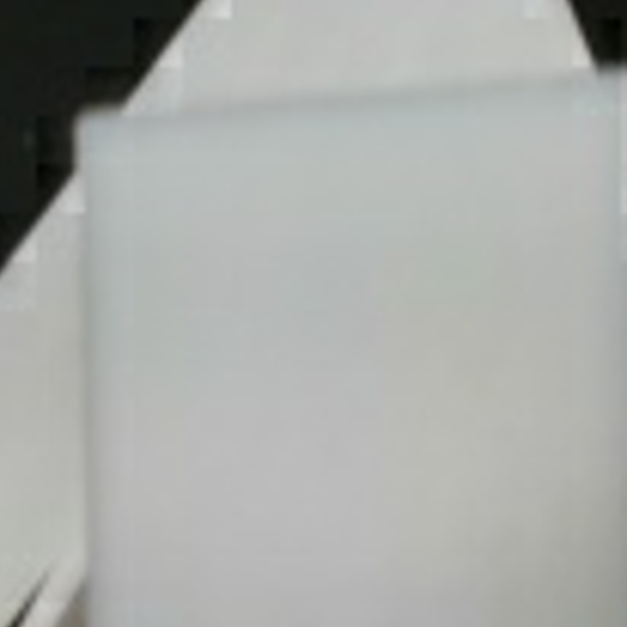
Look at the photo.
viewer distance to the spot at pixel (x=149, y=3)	6 inches
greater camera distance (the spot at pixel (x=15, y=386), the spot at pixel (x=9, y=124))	the spot at pixel (x=9, y=124)
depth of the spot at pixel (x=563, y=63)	5 inches
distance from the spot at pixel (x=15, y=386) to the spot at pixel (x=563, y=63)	3 inches
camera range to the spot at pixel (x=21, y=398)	5 inches
